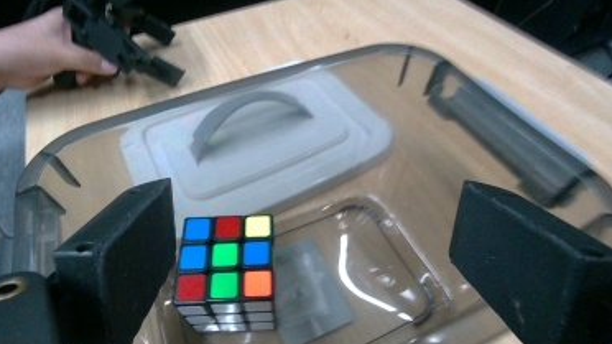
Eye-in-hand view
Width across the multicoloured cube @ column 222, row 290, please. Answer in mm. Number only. 53
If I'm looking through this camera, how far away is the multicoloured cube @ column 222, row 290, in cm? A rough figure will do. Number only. 20
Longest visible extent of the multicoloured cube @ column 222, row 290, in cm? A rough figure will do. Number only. 7
